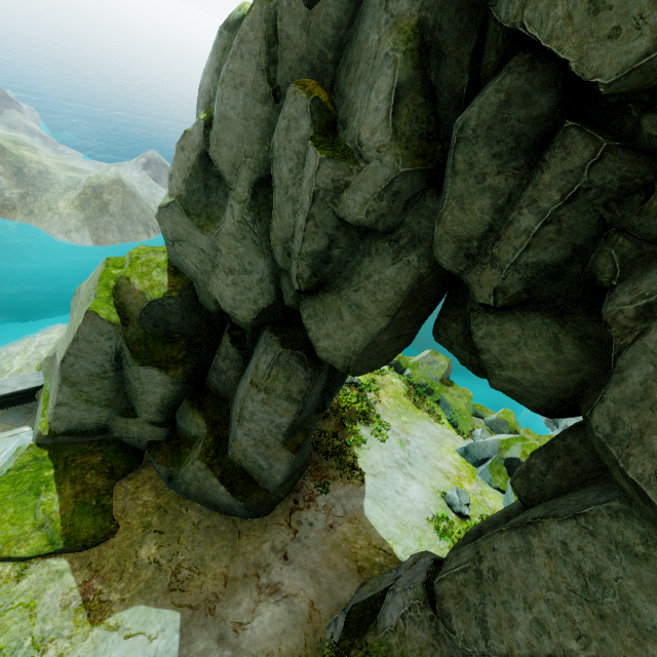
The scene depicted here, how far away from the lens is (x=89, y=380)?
10.5 m

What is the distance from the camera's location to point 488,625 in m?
4.25

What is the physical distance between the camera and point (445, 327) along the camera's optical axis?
6383 millimetres

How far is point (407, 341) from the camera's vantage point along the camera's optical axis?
286 inches

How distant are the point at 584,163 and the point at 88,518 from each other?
45.4 feet

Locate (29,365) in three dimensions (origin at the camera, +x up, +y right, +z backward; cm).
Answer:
(-264, -2109, -2316)

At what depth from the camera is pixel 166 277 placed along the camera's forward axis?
407 inches

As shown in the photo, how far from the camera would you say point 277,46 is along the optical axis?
5676 millimetres

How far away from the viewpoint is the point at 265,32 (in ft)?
18.3

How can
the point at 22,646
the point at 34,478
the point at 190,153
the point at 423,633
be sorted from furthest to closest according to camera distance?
the point at 34,478 > the point at 22,646 > the point at 190,153 > the point at 423,633

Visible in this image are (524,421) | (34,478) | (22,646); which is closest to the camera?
(22,646)

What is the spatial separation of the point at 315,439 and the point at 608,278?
12.9m

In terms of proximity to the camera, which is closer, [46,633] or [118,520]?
[46,633]

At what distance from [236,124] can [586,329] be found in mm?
6803

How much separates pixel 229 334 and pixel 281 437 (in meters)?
3.81

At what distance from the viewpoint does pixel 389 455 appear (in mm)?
16031

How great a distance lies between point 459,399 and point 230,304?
22.0 m

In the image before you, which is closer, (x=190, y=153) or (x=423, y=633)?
(x=423, y=633)

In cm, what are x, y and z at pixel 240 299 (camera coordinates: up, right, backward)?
(77, -231, -866)

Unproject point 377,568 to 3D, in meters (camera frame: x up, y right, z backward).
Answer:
(-7.34, 1.49, -10.06)

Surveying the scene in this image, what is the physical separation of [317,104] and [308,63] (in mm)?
1093

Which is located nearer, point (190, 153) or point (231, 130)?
point (231, 130)

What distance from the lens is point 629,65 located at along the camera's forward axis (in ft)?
8.18
